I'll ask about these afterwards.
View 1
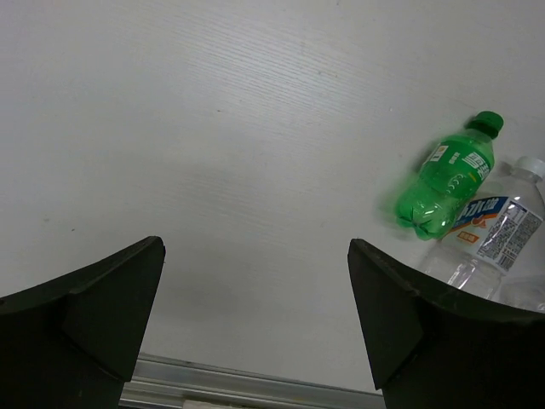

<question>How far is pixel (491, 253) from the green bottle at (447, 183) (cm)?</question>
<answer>9.2 cm</answer>
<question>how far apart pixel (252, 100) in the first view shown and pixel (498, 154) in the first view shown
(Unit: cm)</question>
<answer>30.3 cm</answer>
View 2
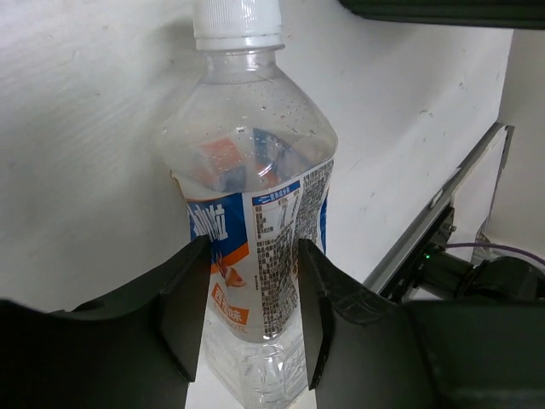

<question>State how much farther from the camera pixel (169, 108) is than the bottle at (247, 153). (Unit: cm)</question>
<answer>3.5 cm</answer>
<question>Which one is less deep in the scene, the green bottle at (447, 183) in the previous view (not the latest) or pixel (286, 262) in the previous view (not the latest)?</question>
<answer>The green bottle at (447, 183) in the previous view (not the latest)</answer>
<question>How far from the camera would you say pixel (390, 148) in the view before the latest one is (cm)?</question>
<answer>38.2 cm</answer>
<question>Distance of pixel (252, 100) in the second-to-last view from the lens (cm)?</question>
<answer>35.5 cm</answer>
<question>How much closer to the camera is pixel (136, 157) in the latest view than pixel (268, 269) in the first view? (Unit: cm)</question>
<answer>24.2 cm</answer>
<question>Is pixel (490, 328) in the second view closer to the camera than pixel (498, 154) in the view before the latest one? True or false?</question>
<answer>True</answer>
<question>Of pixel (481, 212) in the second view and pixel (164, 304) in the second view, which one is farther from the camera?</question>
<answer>Pixel (481, 212) in the second view</answer>
